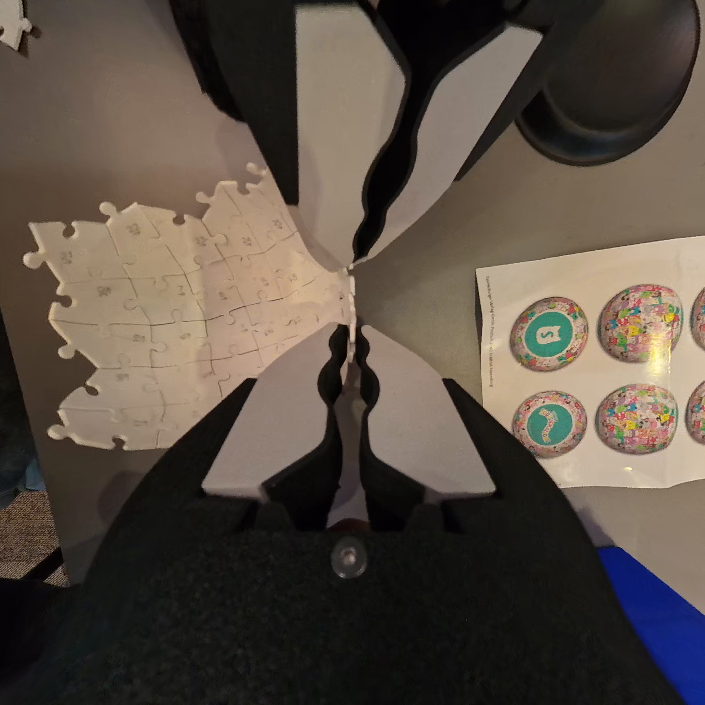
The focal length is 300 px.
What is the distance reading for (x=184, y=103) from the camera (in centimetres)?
16.7

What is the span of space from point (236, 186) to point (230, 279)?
0.048 metres

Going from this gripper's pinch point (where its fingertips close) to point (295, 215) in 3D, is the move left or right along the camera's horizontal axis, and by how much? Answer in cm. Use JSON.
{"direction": "left", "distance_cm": 1.7}

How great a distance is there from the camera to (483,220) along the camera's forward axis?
0.170 meters

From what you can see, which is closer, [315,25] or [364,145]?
[315,25]

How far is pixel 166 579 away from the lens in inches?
1.81

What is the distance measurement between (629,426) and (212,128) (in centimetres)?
30.8

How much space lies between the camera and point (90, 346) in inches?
5.23

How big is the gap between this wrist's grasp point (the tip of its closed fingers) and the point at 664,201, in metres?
0.190

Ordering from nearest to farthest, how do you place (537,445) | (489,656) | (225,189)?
(489,656)
(225,189)
(537,445)

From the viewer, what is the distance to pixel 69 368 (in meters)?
0.197

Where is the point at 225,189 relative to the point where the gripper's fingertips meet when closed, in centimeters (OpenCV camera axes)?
(-6.4, -7.3, 0.8)

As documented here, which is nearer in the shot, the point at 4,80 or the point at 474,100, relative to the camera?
the point at 474,100

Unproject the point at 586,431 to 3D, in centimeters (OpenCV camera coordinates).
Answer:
(14.9, 5.0, 18.8)

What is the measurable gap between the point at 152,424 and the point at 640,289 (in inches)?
10.74

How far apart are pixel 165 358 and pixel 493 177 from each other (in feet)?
0.668

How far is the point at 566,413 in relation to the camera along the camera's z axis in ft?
0.614

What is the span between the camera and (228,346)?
0.560 ft

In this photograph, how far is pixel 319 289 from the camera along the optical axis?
16.1cm

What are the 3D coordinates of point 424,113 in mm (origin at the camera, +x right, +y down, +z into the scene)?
(19, -62, 77)

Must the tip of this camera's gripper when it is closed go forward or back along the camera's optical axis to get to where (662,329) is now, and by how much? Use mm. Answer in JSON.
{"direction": "forward", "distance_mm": 31}

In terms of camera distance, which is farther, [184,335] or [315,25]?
[184,335]

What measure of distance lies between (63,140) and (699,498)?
45.2 cm

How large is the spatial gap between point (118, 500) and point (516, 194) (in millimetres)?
329

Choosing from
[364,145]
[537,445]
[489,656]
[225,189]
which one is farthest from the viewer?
[537,445]

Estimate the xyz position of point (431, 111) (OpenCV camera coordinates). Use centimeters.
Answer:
(2.1, -6.3, 7.8)

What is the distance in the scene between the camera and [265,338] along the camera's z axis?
0.571 feet
